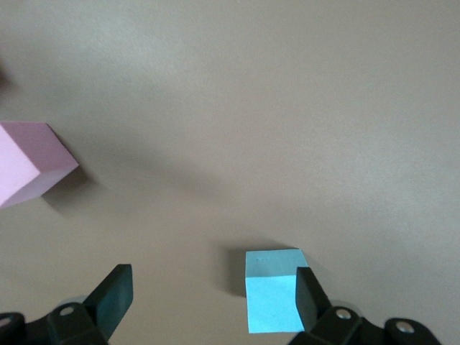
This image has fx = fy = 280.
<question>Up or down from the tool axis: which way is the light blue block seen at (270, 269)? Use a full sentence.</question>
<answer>In the gripper frame, pointing straight at the light blue block seen at (270, 269) requires the gripper to move down.</answer>
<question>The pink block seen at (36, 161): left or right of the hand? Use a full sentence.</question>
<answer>The pink block seen at (36, 161) is positioned to the gripper's left.</answer>
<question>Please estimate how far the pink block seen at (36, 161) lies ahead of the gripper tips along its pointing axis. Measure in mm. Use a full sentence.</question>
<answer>For the fingertips to be even with the pink block seen at (36, 161), the arm must advance 100 mm.</answer>
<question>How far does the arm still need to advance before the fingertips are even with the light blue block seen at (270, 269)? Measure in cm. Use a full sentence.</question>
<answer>The axial distance from the jaws to the light blue block seen at (270, 269) is 10.1 cm.</answer>
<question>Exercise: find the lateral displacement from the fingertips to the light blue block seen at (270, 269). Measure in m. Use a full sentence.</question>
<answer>The left/right gap between the gripper fingers and the light blue block seen at (270, 269) measures 0.047 m to the right.</answer>
